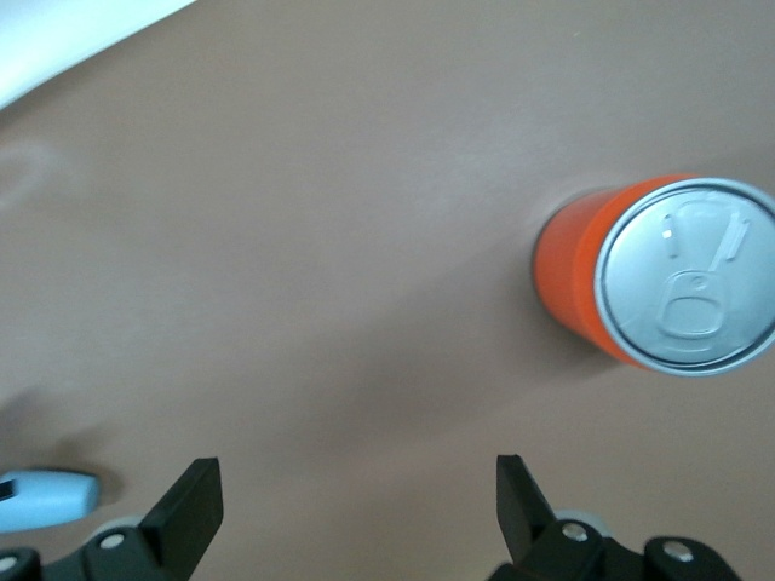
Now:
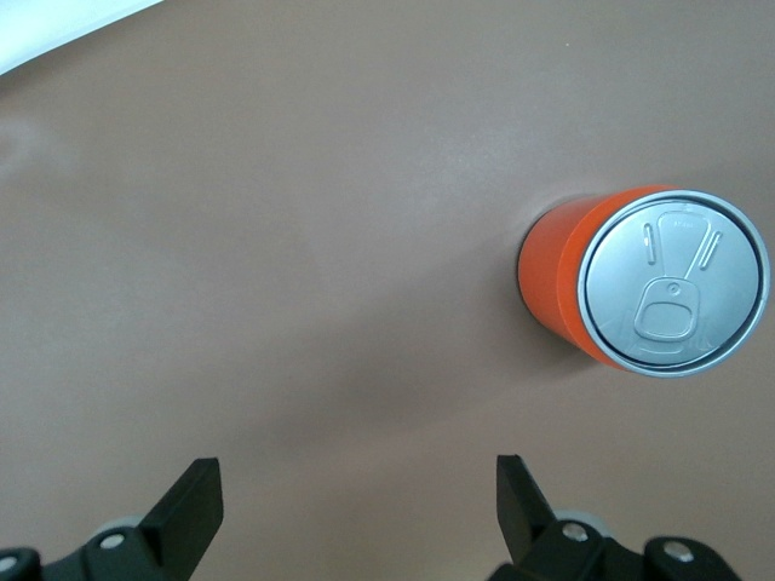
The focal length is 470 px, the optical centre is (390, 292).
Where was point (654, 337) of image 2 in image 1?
[680, 334]
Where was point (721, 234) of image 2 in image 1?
[749, 222]
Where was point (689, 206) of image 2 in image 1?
[712, 194]
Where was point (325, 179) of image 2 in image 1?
[332, 185]
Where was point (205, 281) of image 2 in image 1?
[217, 292]
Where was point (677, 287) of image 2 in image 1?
[703, 280]
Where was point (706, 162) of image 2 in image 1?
[729, 148]
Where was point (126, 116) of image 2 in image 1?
[134, 131]
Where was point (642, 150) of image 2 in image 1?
[659, 139]
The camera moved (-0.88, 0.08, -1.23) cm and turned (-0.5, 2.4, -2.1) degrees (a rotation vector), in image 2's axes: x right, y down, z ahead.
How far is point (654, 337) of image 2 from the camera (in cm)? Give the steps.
Same point in image 1: (680, 334)
Lens distortion: small
Without the rotation = (680, 334) rotated by (0.5, -2.4, 2.1) degrees = (652, 339)
Disparity in x = 652 - 654 = -2 px, too small to triangulate
Depth by eye ≈ 41.3 cm
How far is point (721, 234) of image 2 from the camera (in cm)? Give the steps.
Same point in image 1: (749, 222)
Lens distortion: small
Without the rotation = (749, 222) rotated by (0.5, -2.4, 2.1) degrees = (721, 232)
Disparity in y = 232 - 234 = -2 px, too small to triangulate
Depth by eye ≈ 39.8 cm
